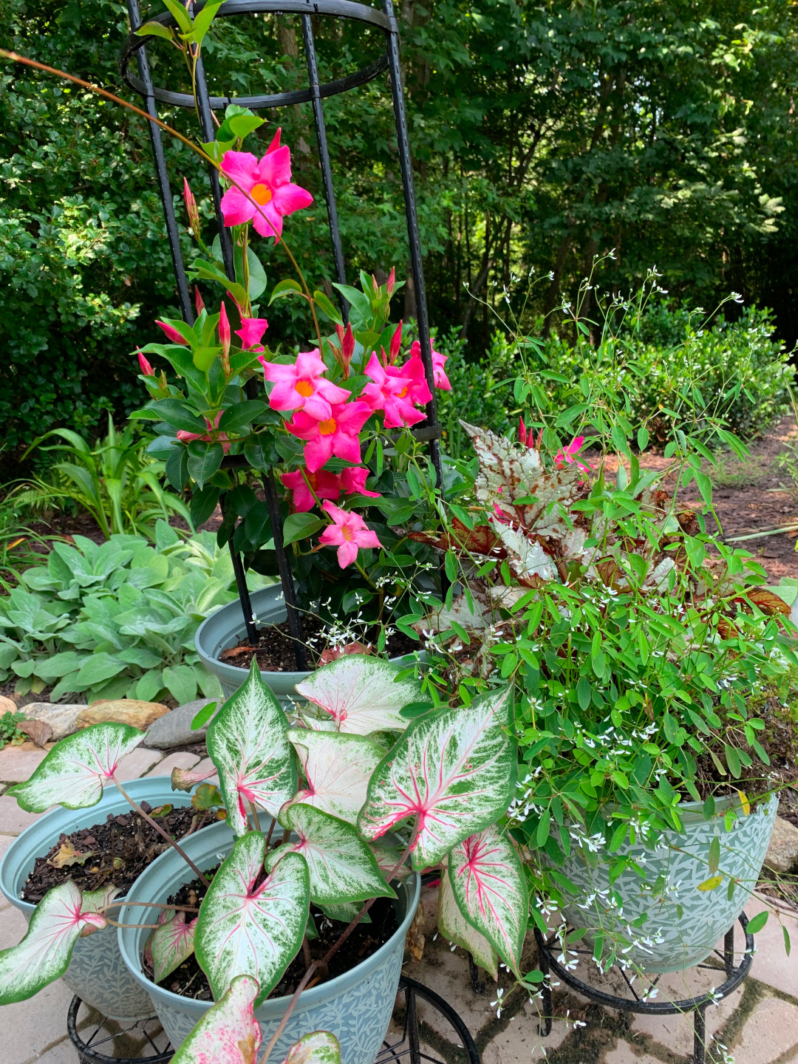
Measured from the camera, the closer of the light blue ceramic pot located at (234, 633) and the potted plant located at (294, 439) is the potted plant.
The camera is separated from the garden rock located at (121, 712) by 7.8 feet.
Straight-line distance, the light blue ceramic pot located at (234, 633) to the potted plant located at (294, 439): 1.4 feet.
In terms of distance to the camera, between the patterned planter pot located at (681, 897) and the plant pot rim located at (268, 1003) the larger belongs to the patterned planter pot.
